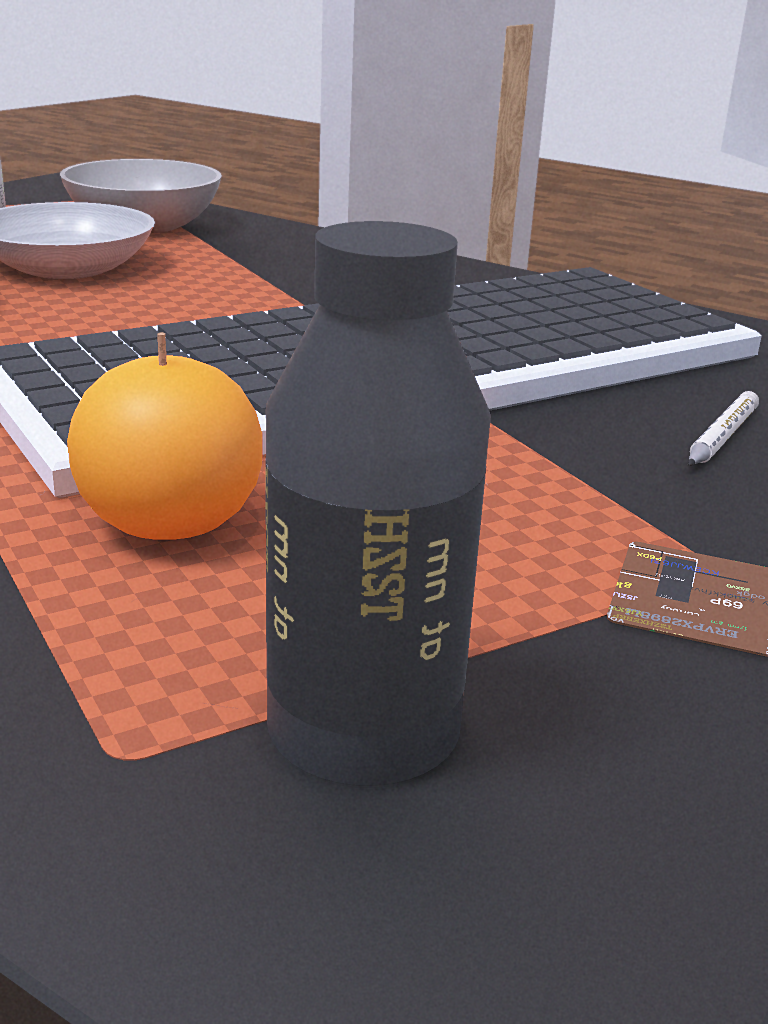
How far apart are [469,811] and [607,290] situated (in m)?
0.399

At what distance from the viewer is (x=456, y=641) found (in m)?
0.264

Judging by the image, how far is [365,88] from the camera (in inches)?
58.28

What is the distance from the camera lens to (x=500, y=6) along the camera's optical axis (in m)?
1.709

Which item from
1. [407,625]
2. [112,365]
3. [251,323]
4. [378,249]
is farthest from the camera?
[251,323]

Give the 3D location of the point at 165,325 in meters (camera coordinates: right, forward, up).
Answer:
(-0.101, 0.517, 0.086)

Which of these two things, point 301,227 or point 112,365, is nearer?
point 112,365

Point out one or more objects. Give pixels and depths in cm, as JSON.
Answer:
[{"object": "bowl", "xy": [70, 230], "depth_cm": 68.2}]

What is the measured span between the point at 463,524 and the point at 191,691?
9.8 centimetres

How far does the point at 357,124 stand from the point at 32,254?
0.977 metres

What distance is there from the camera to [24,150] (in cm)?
471.0

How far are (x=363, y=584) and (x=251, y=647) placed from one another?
0.086 metres

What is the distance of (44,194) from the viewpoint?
2.693ft

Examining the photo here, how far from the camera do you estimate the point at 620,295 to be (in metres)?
0.594

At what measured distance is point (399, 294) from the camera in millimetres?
225

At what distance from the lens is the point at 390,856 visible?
251 mm

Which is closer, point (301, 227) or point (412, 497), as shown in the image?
point (412, 497)

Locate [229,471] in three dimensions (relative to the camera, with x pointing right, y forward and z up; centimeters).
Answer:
(-4.8, 35.0, 1.3)
